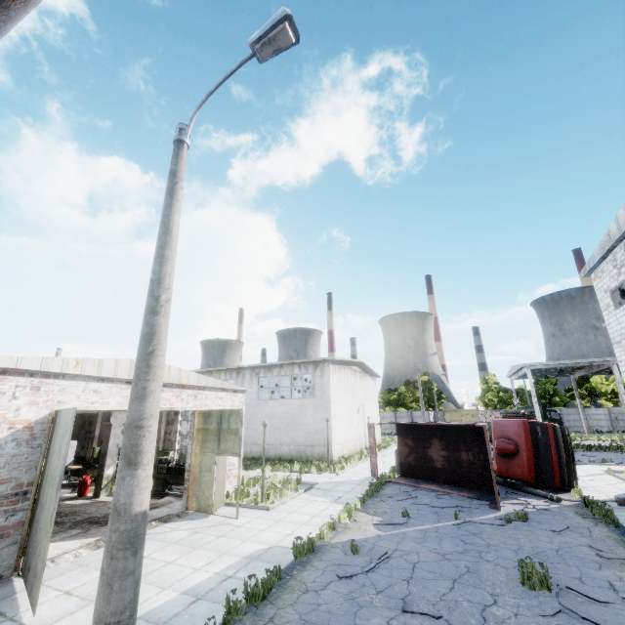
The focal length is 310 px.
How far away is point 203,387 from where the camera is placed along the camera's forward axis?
1444 centimetres

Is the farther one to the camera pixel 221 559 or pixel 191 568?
pixel 221 559

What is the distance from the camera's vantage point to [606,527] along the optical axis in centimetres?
1020

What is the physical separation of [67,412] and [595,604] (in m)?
12.2

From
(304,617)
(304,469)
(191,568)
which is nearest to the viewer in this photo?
(304,617)

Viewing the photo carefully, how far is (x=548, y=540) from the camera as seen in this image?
9312 mm

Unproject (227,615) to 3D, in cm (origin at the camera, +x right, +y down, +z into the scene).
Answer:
(-165, 584, 602)

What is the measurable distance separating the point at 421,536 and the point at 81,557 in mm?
9977

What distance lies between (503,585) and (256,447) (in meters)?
22.4

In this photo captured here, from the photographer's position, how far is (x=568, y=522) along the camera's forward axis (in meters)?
10.7

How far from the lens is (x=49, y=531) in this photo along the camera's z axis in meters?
6.54

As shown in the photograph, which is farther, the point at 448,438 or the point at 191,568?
the point at 448,438

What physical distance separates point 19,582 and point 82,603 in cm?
237

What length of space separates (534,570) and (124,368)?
12.8 meters

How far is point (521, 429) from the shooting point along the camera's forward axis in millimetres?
15320

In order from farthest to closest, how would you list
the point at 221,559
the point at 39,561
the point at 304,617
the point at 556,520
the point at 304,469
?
the point at 304,469
the point at 556,520
the point at 221,559
the point at 39,561
the point at 304,617

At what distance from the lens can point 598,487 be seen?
15.3 meters

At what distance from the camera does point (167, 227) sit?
16.9 ft

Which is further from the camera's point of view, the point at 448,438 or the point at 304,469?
the point at 304,469

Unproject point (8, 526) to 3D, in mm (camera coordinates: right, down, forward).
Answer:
(-7594, 5351, 7801)

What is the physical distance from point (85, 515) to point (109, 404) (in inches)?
221

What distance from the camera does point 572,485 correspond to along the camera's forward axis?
583 inches

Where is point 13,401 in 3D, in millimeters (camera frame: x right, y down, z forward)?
(-7880, 2352, 8227)
